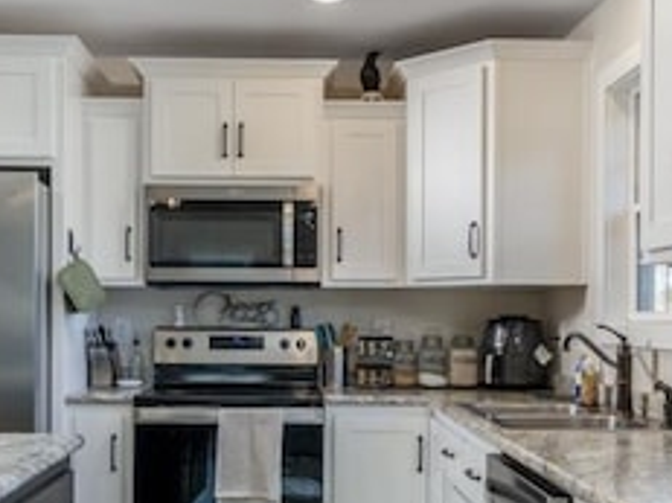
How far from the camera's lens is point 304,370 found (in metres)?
3.92

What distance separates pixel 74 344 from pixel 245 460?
947 mm

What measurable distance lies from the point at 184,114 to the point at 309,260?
0.81m

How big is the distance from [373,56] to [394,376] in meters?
1.45

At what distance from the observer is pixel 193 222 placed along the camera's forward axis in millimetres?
3849

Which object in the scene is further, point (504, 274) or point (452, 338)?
point (452, 338)

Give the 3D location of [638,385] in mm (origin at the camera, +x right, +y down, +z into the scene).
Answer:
(1043, 471, 3077)

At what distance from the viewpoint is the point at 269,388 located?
3.84m

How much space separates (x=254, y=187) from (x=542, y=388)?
5.06 feet

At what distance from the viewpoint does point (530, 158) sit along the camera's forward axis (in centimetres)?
366

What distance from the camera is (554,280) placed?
11.9 ft

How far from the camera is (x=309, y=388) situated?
3852 mm

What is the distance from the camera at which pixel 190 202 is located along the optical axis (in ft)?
12.6

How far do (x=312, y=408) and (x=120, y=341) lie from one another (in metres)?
1.14

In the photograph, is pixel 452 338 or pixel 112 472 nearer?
pixel 112 472

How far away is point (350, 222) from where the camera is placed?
397 centimetres

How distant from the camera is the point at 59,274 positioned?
3608 millimetres

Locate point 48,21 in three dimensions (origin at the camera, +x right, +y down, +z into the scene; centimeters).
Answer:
(-119, -92, 376)

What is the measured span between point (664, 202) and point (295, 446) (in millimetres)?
1834

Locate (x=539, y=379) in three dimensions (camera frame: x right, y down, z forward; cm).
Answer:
(90, 58, 396)
